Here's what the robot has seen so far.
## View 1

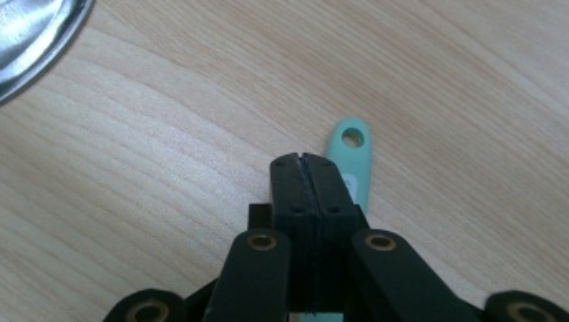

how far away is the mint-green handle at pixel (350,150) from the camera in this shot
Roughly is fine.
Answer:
As far as I can tell, the mint-green handle at pixel (350,150) is 13 cm from the camera.
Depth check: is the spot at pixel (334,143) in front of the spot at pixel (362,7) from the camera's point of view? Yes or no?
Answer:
Yes.
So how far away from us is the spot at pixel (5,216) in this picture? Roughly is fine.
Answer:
The spot at pixel (5,216) is at a depth of 12 cm.
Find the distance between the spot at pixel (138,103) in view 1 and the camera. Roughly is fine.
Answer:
The estimated depth of the spot at pixel (138,103) in view 1 from the camera is 13 cm.
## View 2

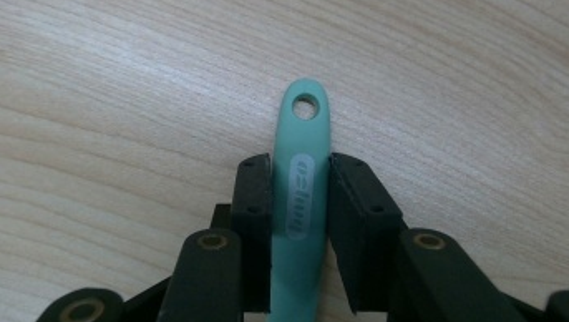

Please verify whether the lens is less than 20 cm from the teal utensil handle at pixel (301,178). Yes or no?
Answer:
Yes.
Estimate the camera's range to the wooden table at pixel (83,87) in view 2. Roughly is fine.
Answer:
Relative to the camera, the wooden table at pixel (83,87) in view 2 sits at a depth of 11 cm.
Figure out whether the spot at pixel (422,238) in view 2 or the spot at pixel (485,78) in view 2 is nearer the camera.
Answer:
In the depth comparison of the spot at pixel (485,78) in view 2 and the spot at pixel (422,238) in view 2, the closer one is the spot at pixel (422,238) in view 2.
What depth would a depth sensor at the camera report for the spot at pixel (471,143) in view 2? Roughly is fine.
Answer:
The estimated depth of the spot at pixel (471,143) in view 2 from the camera is 11 cm.
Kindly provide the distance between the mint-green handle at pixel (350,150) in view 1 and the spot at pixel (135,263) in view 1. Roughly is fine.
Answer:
Between the mint-green handle at pixel (350,150) in view 1 and the spot at pixel (135,263) in view 1, the distance is 8 cm.
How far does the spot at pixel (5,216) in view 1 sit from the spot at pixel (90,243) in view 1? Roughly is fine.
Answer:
As the crow flies, the spot at pixel (90,243) in view 1 to the spot at pixel (5,216) in view 1 is 3 cm.
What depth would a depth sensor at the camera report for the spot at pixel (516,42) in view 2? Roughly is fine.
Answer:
Looking through the camera, the spot at pixel (516,42) in view 2 is about 11 cm away.
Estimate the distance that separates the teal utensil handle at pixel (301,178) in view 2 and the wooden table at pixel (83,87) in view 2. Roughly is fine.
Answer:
Between the teal utensil handle at pixel (301,178) in view 2 and the wooden table at pixel (83,87) in view 2, the distance is 8 cm.
